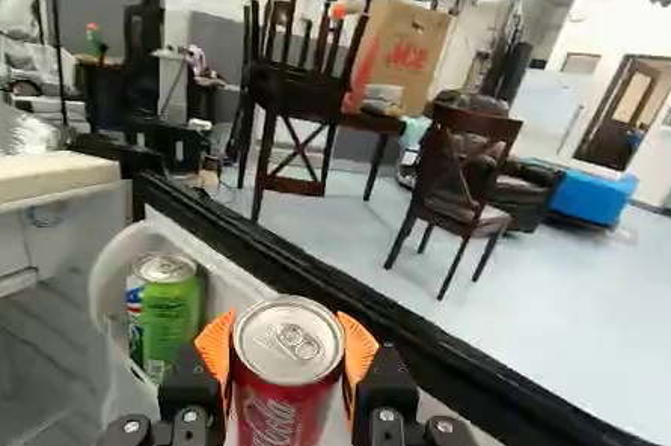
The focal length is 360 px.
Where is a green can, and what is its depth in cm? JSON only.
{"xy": [172, 282], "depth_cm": 30.3}
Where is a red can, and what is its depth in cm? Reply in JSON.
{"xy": [288, 341], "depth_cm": 16.9}
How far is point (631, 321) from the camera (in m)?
2.10
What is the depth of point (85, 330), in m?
0.52
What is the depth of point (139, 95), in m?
2.42
